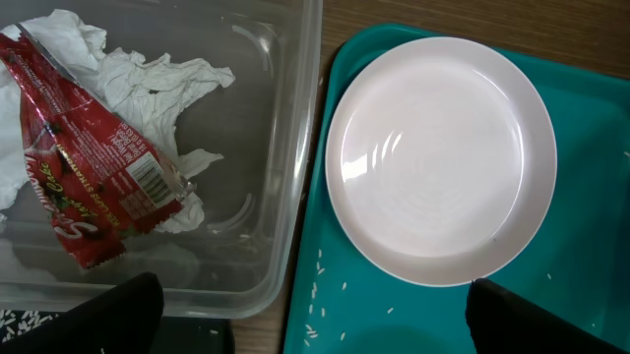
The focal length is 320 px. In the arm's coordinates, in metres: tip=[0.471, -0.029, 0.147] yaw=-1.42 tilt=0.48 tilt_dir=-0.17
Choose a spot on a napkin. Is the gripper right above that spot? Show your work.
Napkin: at (148, 79)
Spot straight below the gripper: (295, 252)
Error right in the picture ≈ -0.084 m
Error up in the picture ≈ 0.093 m
Picture right, in the arm's axes = (cos(yaw), sin(yaw)) = (cos(-1.42), sin(-1.42)) = (0.150, -0.989)
Picture up, in the arm's axes = (-sin(yaw), cos(yaw)) = (0.989, 0.150)
Move = error right × picture right + error up × picture up = -0.084 × (0.150, -0.989) + 0.093 × (0.989, 0.150) = (0.079, 0.097) m
Target = tip + move = (0.471, -0.029) + (0.079, 0.097) = (0.550, 0.068) m
Length of the move = √(0.079² + 0.097²) = 0.125 m
Lined up (within 0.02 m)? 0.125 ≥ 0.02, so no
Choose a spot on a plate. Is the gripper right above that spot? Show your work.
Plate: at (440, 172)
Spot straight below the gripper: (295, 252)
Error right in the picture ≈ 0.128 m
Error up in the picture ≈ 0.039 m
Picture right, in the arm's axes = (cos(yaw), sin(yaw)) = (cos(-1.42), sin(-1.42)) = (0.150, -0.989)
Picture up, in the arm's axes = (-sin(yaw), cos(yaw)) = (0.989, 0.150)
Move = error right × picture right + error up × picture up = 0.128 × (0.150, -0.989) + 0.039 × (0.989, 0.150) = (0.058, -0.121) m
Target = tip + move = (0.471, -0.029) + (0.058, -0.121) = (0.529, -0.150) m
Length of the move = √(0.058² + (-0.121)²) = 0.134 m
Lined up (within 0.02 m)? 0.134 ≥ 0.02, so no
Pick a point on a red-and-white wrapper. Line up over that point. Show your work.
Red-and-white wrapper: at (89, 177)
Spot straight below the gripper: (295, 252)
Error right in the picture ≈ -0.111 m
Error up in the picture ≈ 0.032 m
Picture right, in the arm's axes = (cos(yaw), sin(yaw)) = (cos(-1.42), sin(-1.42)) = (0.150, -0.989)
Picture up, in the arm's axes = (-sin(yaw), cos(yaw)) = (0.989, 0.150)
Move = error right × picture right + error up × picture up = -0.111 × (0.150, -0.989) + 0.032 × (0.989, 0.150) = (0.015, 0.115) m
Target = tip + move = (0.471, -0.029) + (0.015, 0.115) = (0.486, 0.086) m
Length of the move = √(0.015² + 0.115²) = 0.116 m
Lined up already (within 0.02 m)? 0.116 ≥ 0.02, so no
